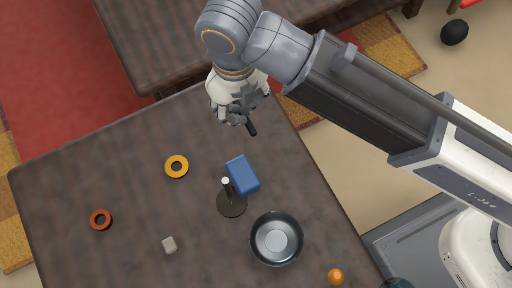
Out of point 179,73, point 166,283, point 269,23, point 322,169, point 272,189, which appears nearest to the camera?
point 269,23

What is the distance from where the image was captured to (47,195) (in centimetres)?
117.9

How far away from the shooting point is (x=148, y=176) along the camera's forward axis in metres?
1.188

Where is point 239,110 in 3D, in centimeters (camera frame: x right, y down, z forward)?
(-2.7, -5.5, 80.6)

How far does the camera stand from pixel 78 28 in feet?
7.539

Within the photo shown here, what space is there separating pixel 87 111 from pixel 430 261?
1.507 metres

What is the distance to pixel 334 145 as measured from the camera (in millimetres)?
2060

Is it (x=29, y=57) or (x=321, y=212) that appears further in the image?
(x=29, y=57)

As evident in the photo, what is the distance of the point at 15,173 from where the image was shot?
3.948ft

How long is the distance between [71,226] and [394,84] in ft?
2.884

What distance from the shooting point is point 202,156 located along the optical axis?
1203 mm

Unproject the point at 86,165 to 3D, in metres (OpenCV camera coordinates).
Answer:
(-0.418, 0.053, 1.205)

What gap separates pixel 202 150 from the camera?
1.209 meters

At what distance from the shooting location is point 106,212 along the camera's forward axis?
3.731 ft

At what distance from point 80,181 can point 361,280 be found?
702mm

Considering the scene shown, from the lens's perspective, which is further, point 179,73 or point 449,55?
point 449,55

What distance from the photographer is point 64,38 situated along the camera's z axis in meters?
2.279

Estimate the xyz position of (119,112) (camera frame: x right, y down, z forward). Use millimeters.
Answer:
(-594, -137, 2123)

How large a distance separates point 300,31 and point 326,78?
0.064 metres

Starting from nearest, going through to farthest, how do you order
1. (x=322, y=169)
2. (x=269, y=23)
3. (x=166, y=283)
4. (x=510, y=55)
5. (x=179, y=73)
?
(x=269, y=23), (x=166, y=283), (x=179, y=73), (x=322, y=169), (x=510, y=55)

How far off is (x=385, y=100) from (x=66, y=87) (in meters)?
1.894

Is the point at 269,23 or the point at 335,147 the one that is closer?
the point at 269,23

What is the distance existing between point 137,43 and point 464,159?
1357 mm
